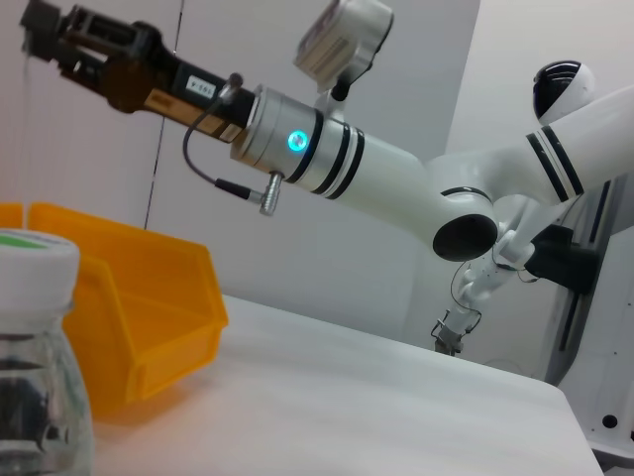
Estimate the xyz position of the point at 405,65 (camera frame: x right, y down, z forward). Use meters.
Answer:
(0.127, -0.233, 0.808)

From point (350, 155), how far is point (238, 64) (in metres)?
0.392

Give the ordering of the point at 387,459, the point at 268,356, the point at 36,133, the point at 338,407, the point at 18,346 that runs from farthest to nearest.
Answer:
the point at 36,133
the point at 268,356
the point at 338,407
the point at 387,459
the point at 18,346

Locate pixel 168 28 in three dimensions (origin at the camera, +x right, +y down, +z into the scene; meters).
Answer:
(-0.192, -0.289, 0.826)

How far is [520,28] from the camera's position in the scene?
7.652 ft

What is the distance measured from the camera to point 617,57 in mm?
2298

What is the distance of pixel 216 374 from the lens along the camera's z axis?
573 millimetres

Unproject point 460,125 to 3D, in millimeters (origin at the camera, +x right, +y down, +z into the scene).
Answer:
(594, -458, 2401)

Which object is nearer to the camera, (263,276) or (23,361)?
(23,361)

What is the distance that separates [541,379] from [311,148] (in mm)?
1912

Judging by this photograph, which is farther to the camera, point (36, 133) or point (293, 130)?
point (36, 133)

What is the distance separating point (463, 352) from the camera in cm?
238.0

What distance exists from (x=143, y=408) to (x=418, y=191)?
0.969ft

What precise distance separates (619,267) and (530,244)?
0.858 ft

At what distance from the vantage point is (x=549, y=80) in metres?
1.950

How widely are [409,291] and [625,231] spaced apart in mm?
1258

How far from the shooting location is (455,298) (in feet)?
6.539

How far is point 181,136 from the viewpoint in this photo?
2.841 feet

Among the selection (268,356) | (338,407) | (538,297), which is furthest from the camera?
(538,297)

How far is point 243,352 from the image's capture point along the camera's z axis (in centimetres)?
64.5

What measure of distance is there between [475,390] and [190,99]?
441 millimetres

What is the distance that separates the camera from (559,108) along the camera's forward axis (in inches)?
76.61

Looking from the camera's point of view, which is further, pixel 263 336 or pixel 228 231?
pixel 228 231
